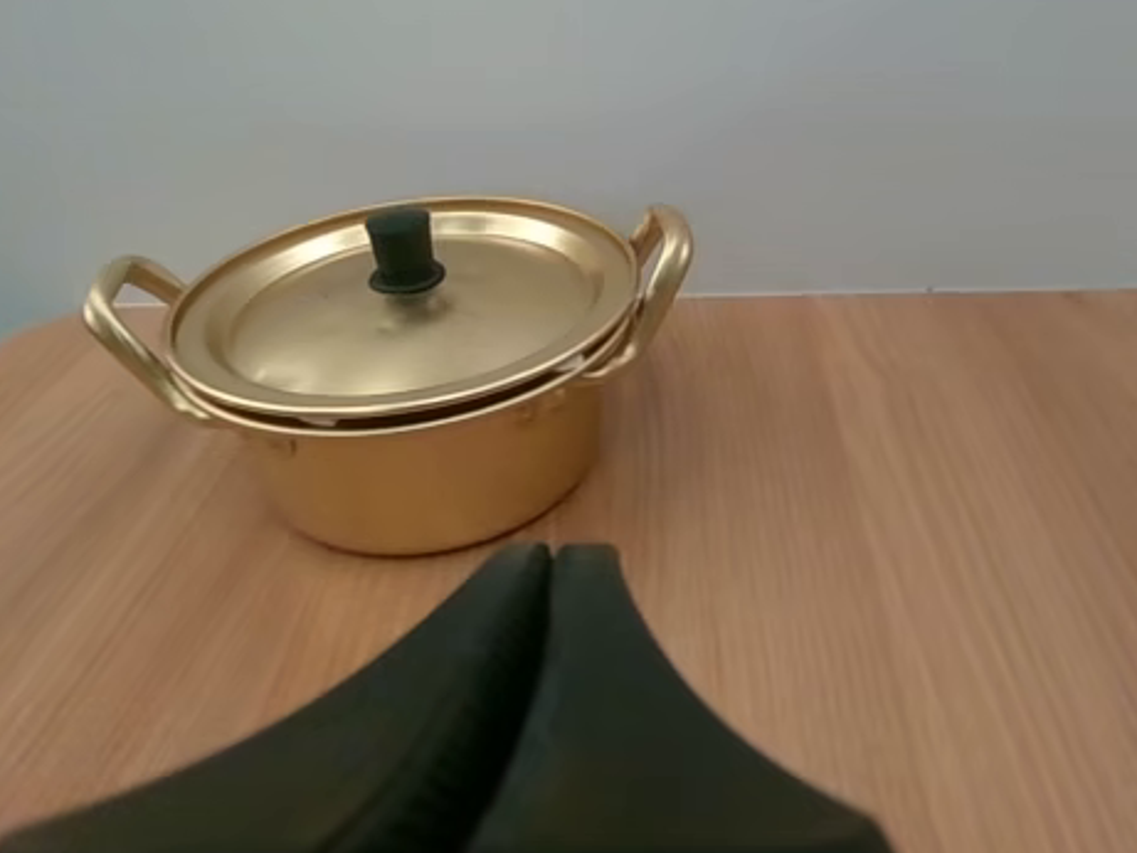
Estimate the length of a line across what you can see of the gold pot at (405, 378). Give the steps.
Actual size ≈ 12.5 cm
Opposite edges: (374, 207), (442, 548)
Size in the image = √((442 - 374)² + (548 - 207)²) = 348 px
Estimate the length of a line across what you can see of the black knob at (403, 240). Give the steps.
Actual size ≈ 3.1 cm
Opposite edges: (401, 208), (408, 294)
Size in the image = √((408 - 401)² + (294 - 208)²) = 86 px
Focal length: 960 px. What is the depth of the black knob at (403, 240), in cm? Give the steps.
Distance from the camera = focal length × actual size / size in the image = 960 × 3.1 / 86 = 34.6 cm
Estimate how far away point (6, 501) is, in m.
0.373
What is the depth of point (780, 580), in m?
0.322
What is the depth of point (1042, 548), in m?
0.332
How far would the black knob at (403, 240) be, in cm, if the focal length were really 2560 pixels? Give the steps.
Distance from the camera = focal length × actual size / size in the image = 2560 × 3.1 / 86 = 92.3 cm
